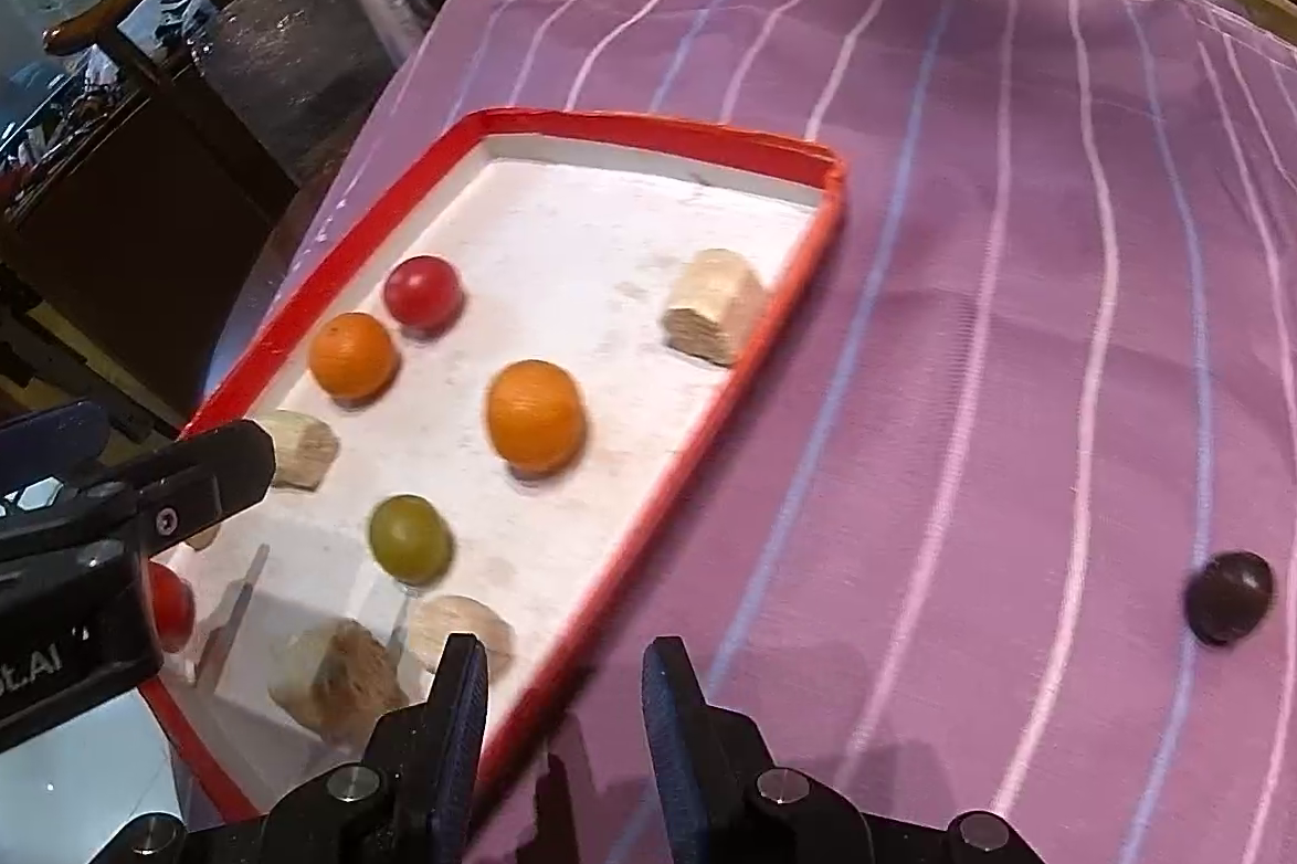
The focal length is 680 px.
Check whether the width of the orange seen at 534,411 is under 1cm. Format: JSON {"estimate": false}
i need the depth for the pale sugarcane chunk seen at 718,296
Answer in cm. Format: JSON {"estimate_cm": 20.1}
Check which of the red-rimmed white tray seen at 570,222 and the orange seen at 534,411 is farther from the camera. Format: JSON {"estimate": "red-rimmed white tray"}
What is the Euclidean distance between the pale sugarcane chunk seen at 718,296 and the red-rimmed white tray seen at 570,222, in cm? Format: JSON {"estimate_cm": 10.6}
